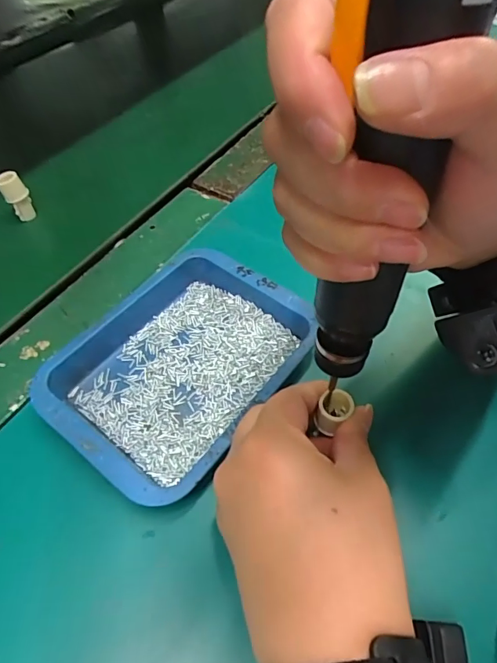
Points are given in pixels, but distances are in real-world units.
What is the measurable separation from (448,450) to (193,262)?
206mm

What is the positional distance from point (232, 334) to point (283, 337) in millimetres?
34

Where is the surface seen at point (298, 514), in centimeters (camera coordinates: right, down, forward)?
(1.9, 6.9, 17.2)

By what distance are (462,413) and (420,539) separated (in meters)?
0.08

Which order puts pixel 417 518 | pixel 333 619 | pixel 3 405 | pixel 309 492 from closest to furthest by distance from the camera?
pixel 333 619 < pixel 309 492 < pixel 417 518 < pixel 3 405

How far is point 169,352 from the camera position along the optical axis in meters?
0.30

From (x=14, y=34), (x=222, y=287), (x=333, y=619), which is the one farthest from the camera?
(x=14, y=34)

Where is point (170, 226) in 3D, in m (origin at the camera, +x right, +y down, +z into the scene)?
(-0.065, -0.088, 0.375)

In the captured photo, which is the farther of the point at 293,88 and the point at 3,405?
the point at 3,405

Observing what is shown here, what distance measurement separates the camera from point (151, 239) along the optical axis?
14.40 inches

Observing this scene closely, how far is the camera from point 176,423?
0.27 m

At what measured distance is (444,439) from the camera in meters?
0.27

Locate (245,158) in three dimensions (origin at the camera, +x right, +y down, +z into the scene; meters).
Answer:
(-0.003, -0.169, 0.432)

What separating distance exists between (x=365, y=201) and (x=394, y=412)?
0.603 ft

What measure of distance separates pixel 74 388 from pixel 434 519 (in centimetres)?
22.4

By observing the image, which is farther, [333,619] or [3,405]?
[3,405]

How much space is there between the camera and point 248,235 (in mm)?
370

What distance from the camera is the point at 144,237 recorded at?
368 mm

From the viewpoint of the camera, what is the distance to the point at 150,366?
0.960 feet

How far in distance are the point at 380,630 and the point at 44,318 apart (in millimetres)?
274

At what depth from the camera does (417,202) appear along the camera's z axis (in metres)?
0.12

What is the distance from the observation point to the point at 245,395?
28.2 centimetres

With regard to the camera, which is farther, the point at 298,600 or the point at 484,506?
the point at 484,506
